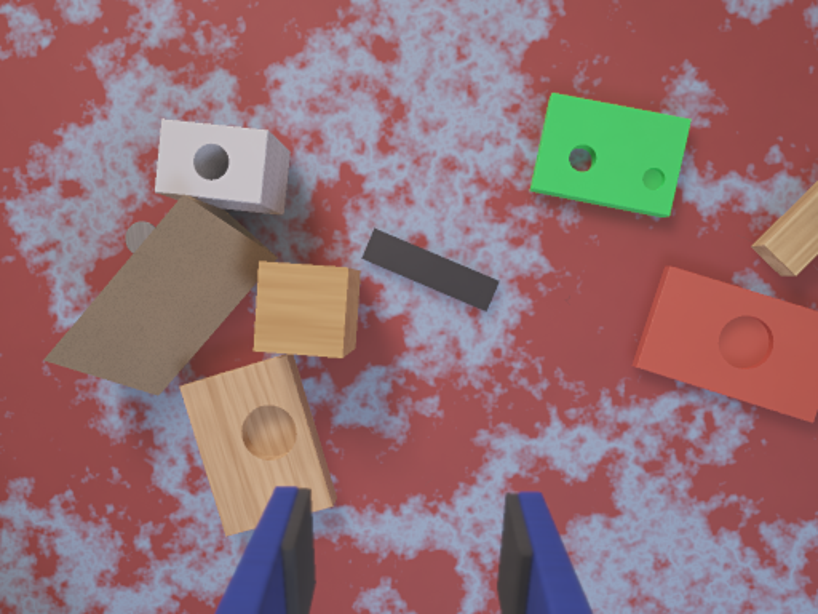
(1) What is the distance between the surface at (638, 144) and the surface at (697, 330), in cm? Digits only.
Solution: 12.1
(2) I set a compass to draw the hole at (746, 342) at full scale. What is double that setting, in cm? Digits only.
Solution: 3.3
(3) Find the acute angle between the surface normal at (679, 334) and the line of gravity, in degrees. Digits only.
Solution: 0
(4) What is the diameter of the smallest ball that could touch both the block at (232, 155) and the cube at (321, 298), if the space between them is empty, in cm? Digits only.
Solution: 3.3
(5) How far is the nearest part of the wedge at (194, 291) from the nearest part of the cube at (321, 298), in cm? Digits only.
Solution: 0.6
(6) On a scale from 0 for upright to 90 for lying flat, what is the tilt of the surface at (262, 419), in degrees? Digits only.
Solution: 89
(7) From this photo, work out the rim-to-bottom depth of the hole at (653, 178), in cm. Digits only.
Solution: 0.4
